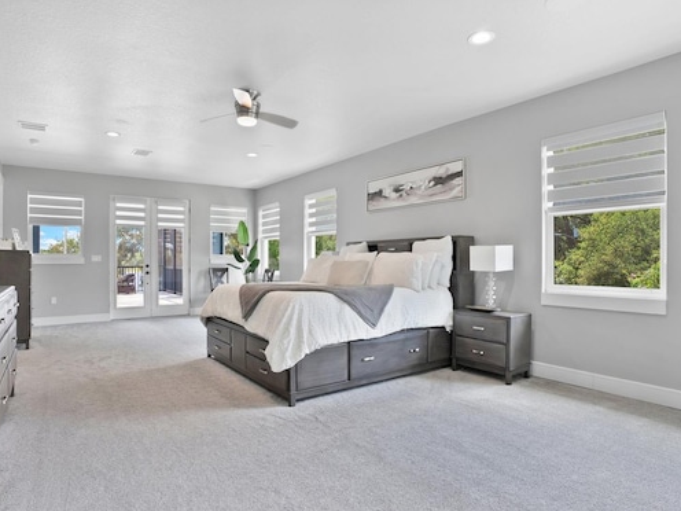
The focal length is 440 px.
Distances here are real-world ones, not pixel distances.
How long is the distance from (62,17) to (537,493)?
388 centimetres

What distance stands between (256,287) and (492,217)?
2.56 m

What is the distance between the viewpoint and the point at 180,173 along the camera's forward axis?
26.0 feet

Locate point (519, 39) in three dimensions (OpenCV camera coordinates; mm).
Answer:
(1257, -1515, 3116)

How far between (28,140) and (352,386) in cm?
529

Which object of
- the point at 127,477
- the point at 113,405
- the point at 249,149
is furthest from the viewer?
the point at 249,149

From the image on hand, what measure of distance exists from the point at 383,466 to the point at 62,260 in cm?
736

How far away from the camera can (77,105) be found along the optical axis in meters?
4.39

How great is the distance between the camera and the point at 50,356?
16.4ft

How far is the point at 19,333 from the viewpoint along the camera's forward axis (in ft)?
17.3

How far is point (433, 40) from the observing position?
10.3ft

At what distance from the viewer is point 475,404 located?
340 cm

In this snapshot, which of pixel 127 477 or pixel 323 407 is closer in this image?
pixel 127 477

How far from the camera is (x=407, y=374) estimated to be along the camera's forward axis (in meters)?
4.20

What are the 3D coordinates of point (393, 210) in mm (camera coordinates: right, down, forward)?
(710, -596, 5901)

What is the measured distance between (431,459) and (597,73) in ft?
11.1

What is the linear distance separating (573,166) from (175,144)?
4.81 metres

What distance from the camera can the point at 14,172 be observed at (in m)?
7.19

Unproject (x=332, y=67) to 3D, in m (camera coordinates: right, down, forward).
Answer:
(-0.06, -1.52, 3.59)

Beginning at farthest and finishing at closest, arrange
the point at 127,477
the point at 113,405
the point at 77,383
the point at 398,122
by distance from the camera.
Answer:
the point at 398,122
the point at 77,383
the point at 113,405
the point at 127,477

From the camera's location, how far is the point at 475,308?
440 centimetres

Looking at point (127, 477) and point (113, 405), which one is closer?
point (127, 477)

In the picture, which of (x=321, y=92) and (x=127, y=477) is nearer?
(x=127, y=477)
